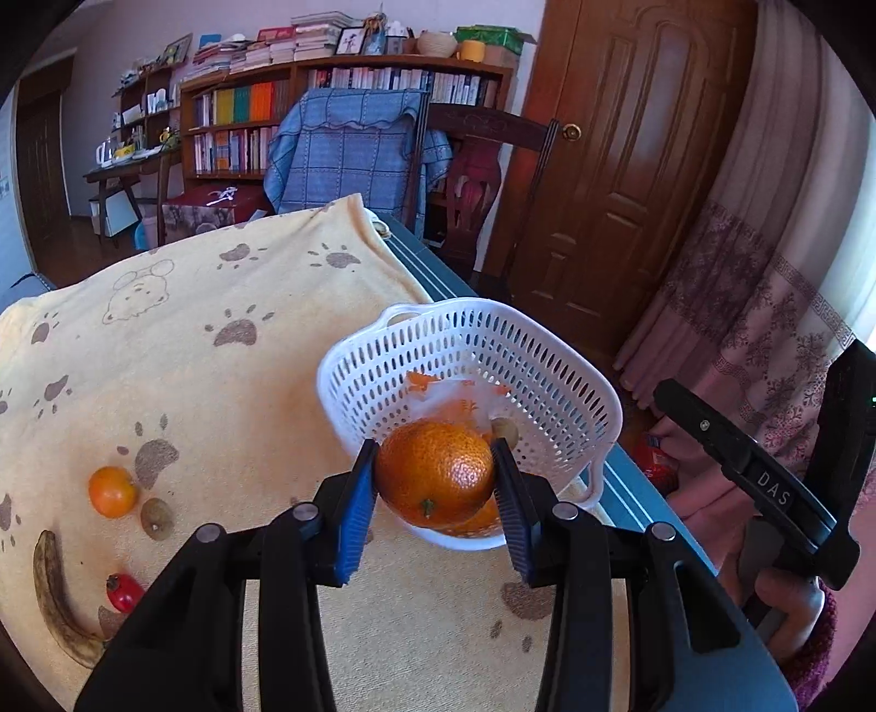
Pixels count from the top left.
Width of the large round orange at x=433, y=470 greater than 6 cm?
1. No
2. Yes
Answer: 1
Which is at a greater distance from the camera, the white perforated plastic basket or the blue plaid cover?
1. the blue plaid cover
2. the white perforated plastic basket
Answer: 1
